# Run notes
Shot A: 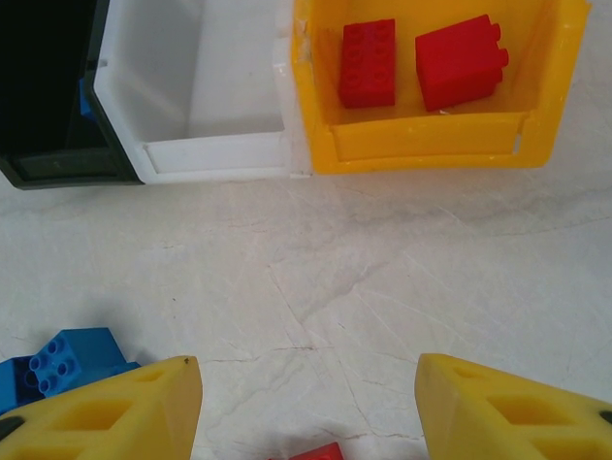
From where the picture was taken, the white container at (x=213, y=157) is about 9.0 inches away.
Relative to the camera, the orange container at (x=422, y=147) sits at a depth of 7.6 inches.
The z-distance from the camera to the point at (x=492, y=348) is 8.0 inches.
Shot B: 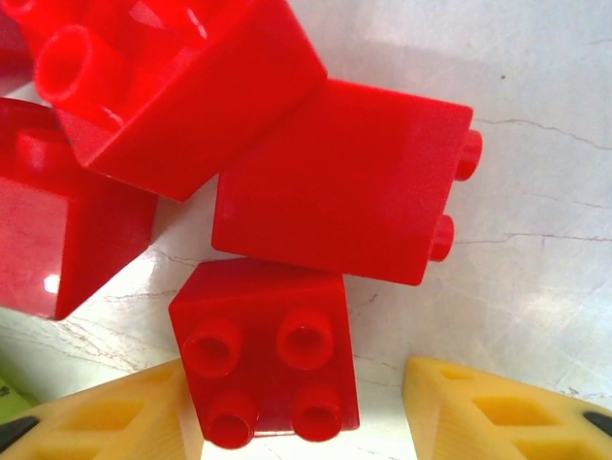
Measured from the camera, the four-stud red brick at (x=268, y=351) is 2.7 inches away.
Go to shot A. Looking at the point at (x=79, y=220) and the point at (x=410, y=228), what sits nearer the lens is the point at (x=410, y=228).
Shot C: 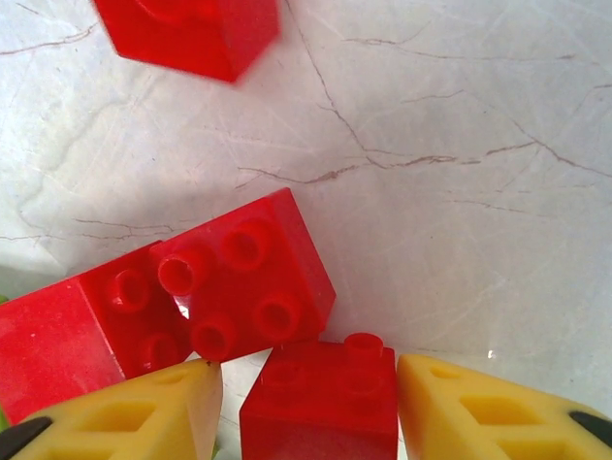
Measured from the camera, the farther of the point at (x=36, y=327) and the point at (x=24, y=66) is the point at (x=24, y=66).
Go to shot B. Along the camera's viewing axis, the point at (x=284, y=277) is 2.8 inches out.
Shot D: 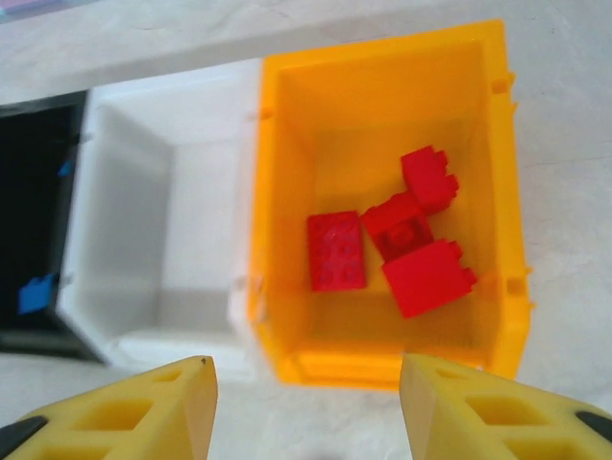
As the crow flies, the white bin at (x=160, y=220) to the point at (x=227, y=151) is 2.9 inches.
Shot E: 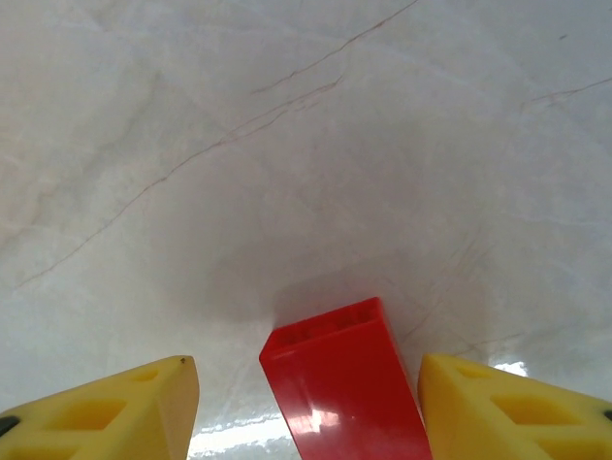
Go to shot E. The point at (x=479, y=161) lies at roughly 3.6 inches from the camera.
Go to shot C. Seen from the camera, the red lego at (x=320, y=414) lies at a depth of 3.0 inches.
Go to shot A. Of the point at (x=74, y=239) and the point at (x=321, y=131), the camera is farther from the point at (x=74, y=239).
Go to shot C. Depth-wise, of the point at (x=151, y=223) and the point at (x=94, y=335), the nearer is the point at (x=94, y=335).
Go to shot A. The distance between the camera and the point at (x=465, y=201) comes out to 8.7 inches.
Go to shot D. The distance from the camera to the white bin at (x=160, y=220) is 11.3 inches.
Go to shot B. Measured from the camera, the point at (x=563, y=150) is 3.0 inches away.
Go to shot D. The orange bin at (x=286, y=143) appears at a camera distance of 8.4 inches.
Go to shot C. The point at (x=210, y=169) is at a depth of 3.9 inches.
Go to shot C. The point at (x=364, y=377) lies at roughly 3.3 inches from the camera.
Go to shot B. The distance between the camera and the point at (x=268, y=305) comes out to 2.6 inches.
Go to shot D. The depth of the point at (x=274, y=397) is 9.9 inches.
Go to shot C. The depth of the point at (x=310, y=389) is 3.2 inches.
